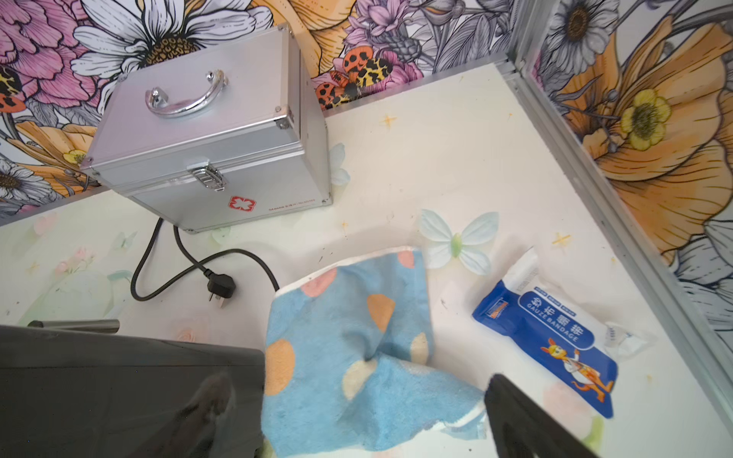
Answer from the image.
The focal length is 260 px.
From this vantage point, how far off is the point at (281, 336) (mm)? Maybe 255 mm.
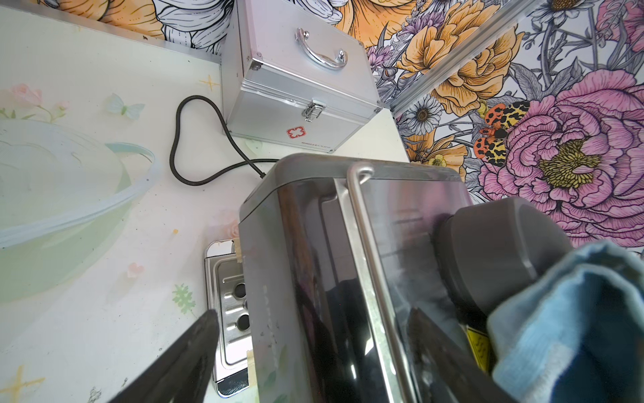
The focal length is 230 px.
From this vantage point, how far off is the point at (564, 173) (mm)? Maybe 505 mm.
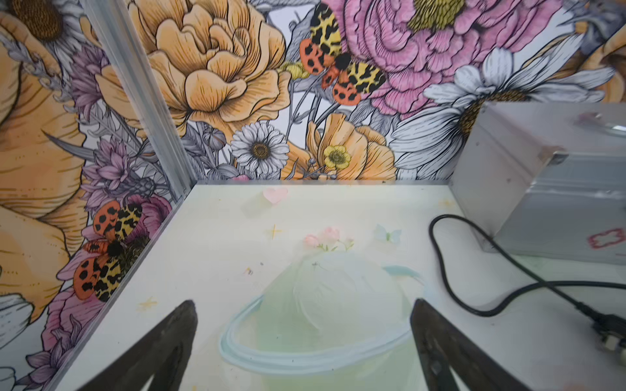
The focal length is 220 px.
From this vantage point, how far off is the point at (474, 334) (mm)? Maybe 244 mm.
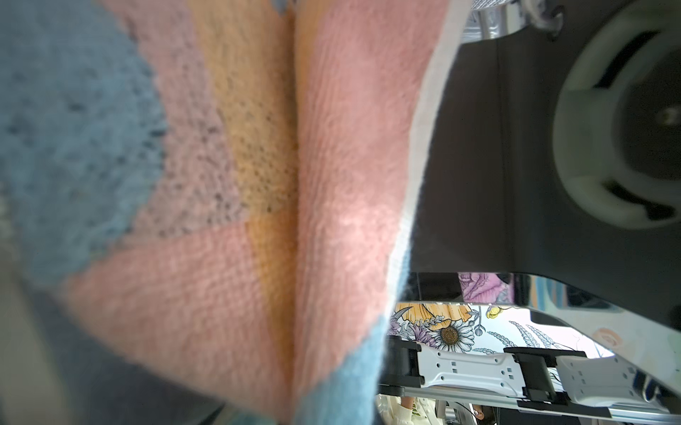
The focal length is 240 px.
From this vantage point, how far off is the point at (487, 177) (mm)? Maybe 144 mm.
